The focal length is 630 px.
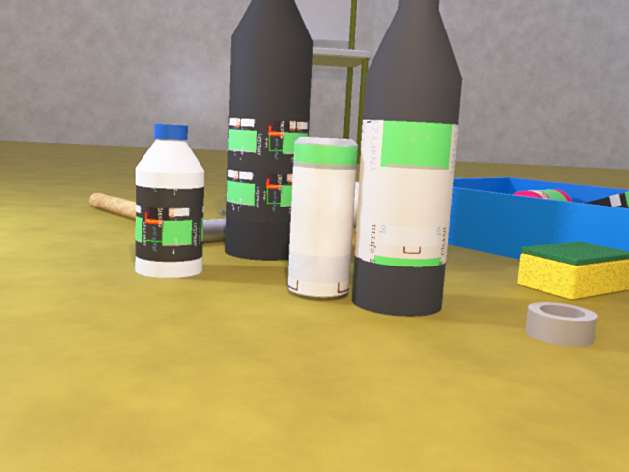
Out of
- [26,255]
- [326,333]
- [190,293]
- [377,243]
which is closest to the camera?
[326,333]

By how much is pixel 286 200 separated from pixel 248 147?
0.07 meters

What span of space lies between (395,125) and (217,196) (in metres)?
0.81

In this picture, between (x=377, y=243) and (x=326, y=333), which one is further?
(x=377, y=243)

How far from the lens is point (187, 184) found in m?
0.57

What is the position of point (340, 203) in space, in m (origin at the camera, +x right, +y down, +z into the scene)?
(0.021, -0.027, 0.515)

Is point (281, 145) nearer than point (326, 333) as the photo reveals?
No

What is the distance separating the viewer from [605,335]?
473 mm

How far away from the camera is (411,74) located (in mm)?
466

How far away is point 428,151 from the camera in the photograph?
47.6 cm

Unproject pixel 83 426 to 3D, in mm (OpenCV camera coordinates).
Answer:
(-108, 88, 294)

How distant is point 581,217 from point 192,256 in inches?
16.63

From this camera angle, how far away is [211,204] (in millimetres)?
1118

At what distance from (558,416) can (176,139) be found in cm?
39.6

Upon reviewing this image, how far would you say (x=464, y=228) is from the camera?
81.1cm

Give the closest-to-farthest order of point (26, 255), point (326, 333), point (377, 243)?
point (326, 333) → point (377, 243) → point (26, 255)

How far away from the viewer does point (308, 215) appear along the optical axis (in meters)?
0.52

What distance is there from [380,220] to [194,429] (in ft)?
0.80

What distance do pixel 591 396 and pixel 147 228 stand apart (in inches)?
15.27

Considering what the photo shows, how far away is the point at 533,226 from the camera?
0.74 meters

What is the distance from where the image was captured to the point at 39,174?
1.50 m

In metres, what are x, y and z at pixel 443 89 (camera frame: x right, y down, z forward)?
(0.096, -0.109, 0.471)
